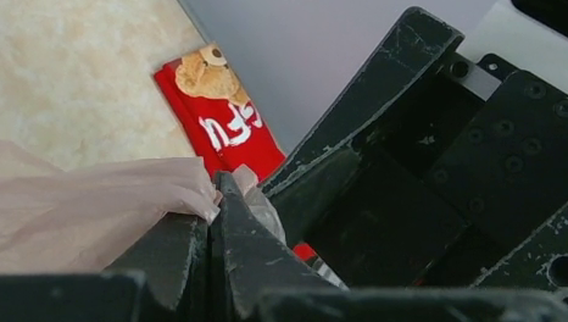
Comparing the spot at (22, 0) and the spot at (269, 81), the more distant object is the spot at (269, 81).
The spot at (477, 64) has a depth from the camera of 20 centimeters.
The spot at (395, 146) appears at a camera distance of 21 centimeters.
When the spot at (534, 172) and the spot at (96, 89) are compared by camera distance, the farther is the spot at (96, 89).
